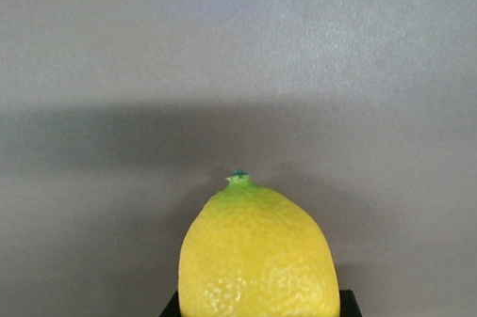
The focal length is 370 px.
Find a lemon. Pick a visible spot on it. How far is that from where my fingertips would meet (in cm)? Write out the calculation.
Where the fingertips would meet: pixel (264, 304), depth ≈ 16.4 cm
Lemon: pixel (258, 288), depth ≈ 11.5 cm
Forward = object depth - fingertip depth = 11.5 - 16.4 = -4.9 cm
Right of the fingertips ≈ 0.1 cm
Down from the fingertips ≈ -2.3 cm
Total distance = √(forward² + right² + down²) = √((-4.9)² + 0.1² + (-2.3)²) = 5.4 cm
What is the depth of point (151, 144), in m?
0.156
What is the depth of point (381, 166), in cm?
16.4
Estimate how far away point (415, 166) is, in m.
0.165
